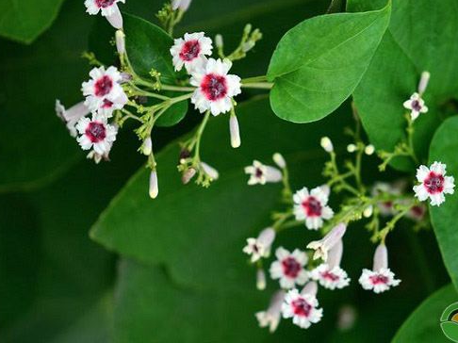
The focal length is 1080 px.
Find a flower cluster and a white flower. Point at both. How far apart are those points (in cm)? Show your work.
Flower cluster: at (337, 222), depth ≈ 21.5 cm
White flower: at (214, 88), depth ≈ 19.2 cm
Gap in the image plane ≈ 3.5 cm
Depth gap = 21.5 − 19.2 = 2.3 cm
Distance = √(gap in the image plane² + depth gap²) = √(3.5² + 2.3²) = 4.2 cm
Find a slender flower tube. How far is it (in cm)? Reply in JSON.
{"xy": [327, 242], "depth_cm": 20.8}
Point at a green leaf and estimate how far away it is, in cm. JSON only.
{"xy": [213, 204], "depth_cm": 25.9}
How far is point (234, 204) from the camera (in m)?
0.260
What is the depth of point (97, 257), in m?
0.306
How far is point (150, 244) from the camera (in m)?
0.257
